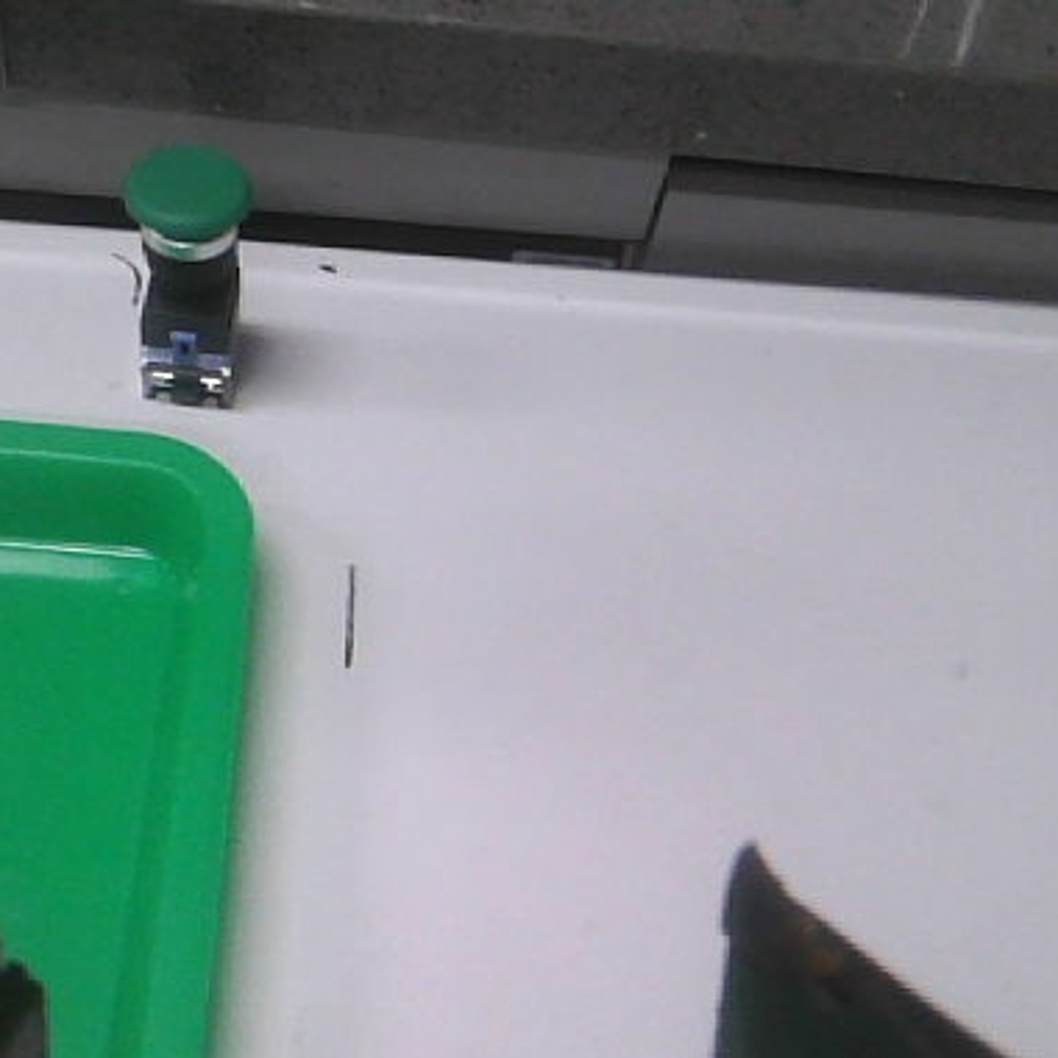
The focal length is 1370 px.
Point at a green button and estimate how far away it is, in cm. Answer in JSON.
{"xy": [190, 193], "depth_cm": 40.2}
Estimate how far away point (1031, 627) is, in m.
0.431
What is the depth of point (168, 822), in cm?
33.8
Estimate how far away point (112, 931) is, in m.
0.347
